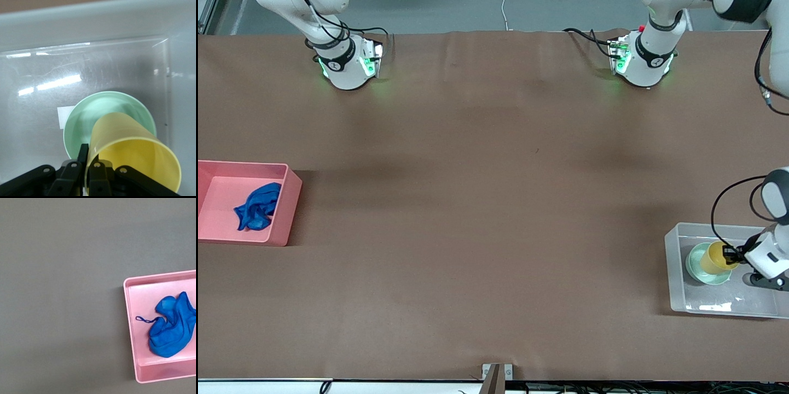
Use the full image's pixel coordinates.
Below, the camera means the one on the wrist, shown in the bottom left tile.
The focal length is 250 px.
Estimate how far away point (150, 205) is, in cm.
61.8
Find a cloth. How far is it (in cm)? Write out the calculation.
Location: (172, 328)
Edges: (148, 340), (195, 308)
Size in the image = √((195 - 148)² + (340 - 308)²) = 57 px
Actual size ≈ 14.5 cm
Depth = focal length × actual size / size in the image = 250 × 14.5 / 57 = 63.6 cm
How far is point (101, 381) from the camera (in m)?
0.681
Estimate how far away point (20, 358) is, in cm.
67.0
